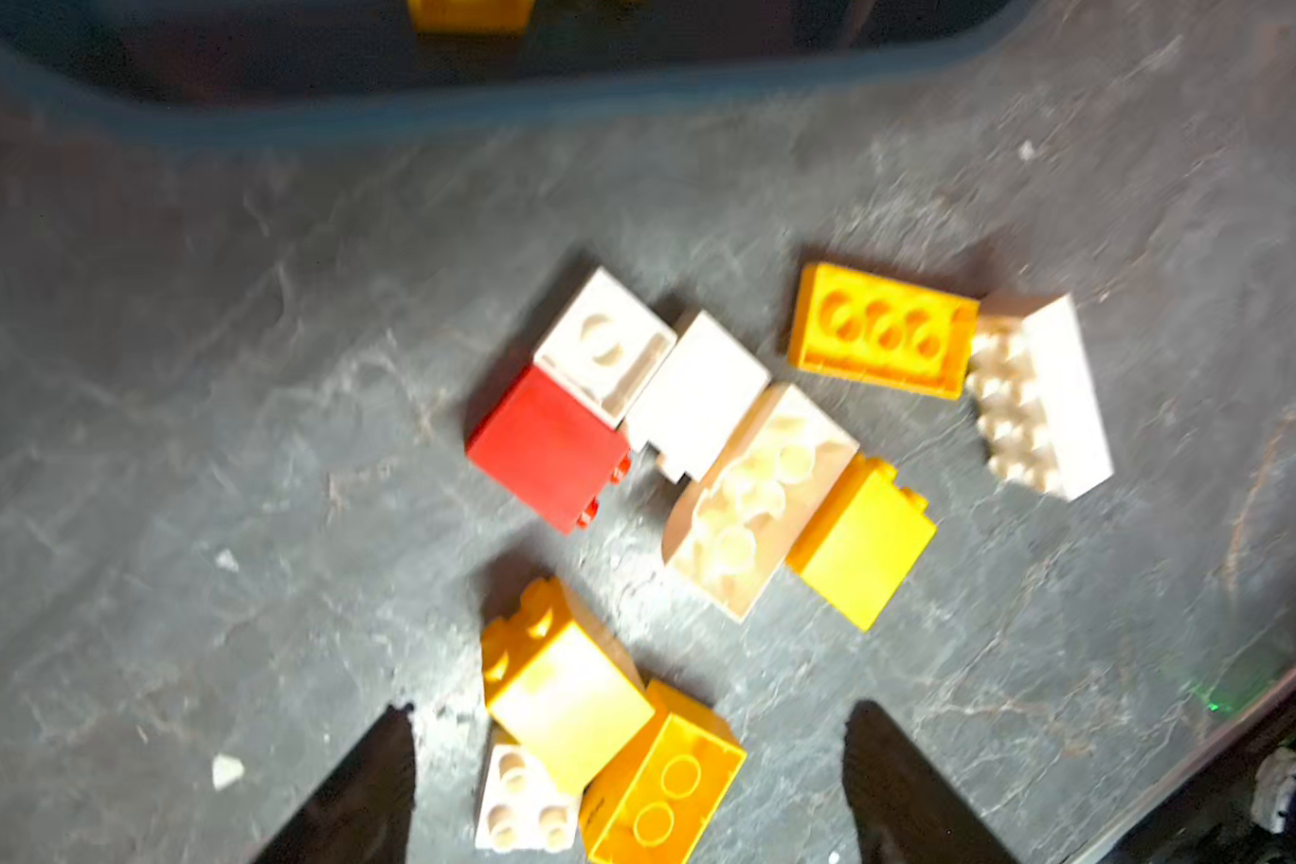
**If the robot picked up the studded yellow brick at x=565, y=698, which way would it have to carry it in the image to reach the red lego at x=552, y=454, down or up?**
up

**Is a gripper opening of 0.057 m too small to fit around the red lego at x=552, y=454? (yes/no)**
no

